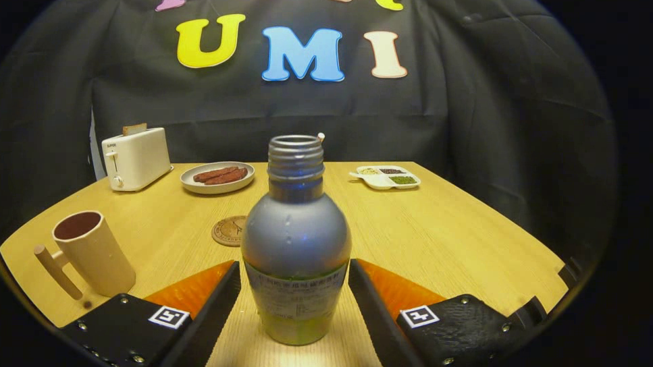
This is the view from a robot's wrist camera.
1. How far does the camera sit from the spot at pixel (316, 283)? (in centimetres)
10.8cm
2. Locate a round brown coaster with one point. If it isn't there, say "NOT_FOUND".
(230, 230)
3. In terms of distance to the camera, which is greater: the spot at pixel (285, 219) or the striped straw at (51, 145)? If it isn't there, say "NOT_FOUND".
NOT_FOUND
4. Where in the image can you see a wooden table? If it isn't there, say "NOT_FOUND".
(442, 236)
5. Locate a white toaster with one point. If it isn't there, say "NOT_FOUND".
(135, 159)
